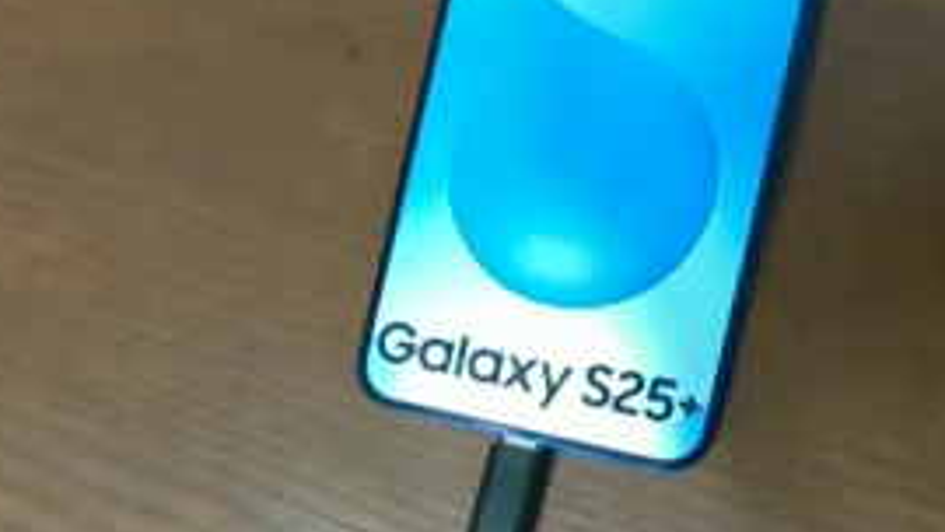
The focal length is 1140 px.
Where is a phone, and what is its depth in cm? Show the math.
Location: (628, 12)
Opposite edges: (430, 65), (778, 148)
Span in pixels = sqrt((778 - 430)^2 + (148 - 65)^2) = 358 px
Actual span ≈ 7.3 cm
Depth = focal length * actual span / span in pixels = 1140 * 7.3 / 358 = 23.2 cm
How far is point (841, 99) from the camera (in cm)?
23.0
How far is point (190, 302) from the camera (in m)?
0.255
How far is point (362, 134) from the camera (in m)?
0.250
